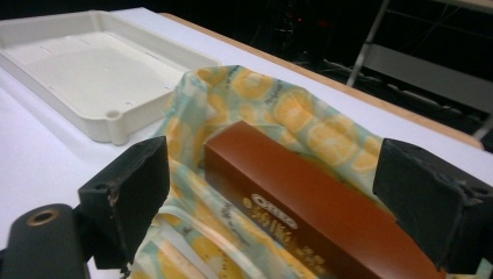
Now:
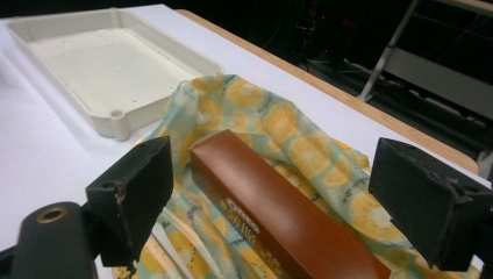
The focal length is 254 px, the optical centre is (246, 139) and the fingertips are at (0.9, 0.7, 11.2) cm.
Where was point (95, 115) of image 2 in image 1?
[89, 118]
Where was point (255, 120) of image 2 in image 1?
[263, 112]
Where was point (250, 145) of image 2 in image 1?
[268, 136]
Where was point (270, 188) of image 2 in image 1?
[300, 178]
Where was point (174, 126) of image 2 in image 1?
[186, 118]
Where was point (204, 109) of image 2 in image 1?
[211, 102]
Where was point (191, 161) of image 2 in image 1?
[205, 157]
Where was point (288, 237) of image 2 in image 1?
[332, 227]
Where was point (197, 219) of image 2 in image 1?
[234, 216]
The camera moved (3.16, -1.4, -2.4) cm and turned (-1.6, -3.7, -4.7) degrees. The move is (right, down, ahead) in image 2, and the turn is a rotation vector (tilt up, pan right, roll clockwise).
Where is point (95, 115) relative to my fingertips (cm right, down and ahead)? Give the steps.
Match in image 1: (89, 118)
Lens distortion: small
Without the rotation = (89, 118) rotated by (1.6, 3.7, 4.7) degrees = (113, 100)
Disparity in x = 113 − 95 = 18 px
Pixels from centre = 113 − 246 = -133 px
Depth = (focal length × move right − pixels from centre × move ahead) / disparity = (254 × 3.16 − (-133) × (-2.4)) / 18 = (802.64 − 319.2) / 18 = 483.44 / 18 = 26.9 cm
Right of the camera = (x − centre x) × depth / focal length = (95 − 246) × 26.9 / 254 = -16.0 cm
Down from the camera = (y − centre y) × depth / focal length = (115 − 139) × 26.9 / 254 = -2.5 cm
From the fingertips = (right, down, depth) − fingertips = (-16.0, -2.5, 26.9) − (0.9, 0.7, 11.2) = (-16.9, -3.2, 15.7) cm
Would closing now pinch that exact spot? no
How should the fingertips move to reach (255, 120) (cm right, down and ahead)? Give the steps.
Match in image 1: (263, 112)
Lens distortion: small
Without the rotation = (263, 112) rotated by (1.6, 3.7, 4.7) degrees = (282, 107)
Disparity in x = 282 − 255 = 27 px
Pixels from centre = 282 − 246 = 36 px
Depth = (focal length × move right − pixels from centre × move ahead) / disparity = (254 × 3.16 − 36 × (-2.4)) / 27 = (802.64 − (-86.4)) / 27 = 889.04 / 27 = 32.9 cm
Right of the camera = (x − centre x) × depth / focal length = (255 − 246) × 32.9 / 254 = 1.2 cm
Down from the camera = (y − centre y) × depth / focal length = (120 − 139) × 32.9 / 254 = -2.5 cm
From the fingertips = (right, down, depth) − fingertips = (1.2, -2.5, 32.9) − (0.9, 0.7, 11.2) = (0.3, -3.2, 21.7) cm
Would closing now pinch that exact spot? no
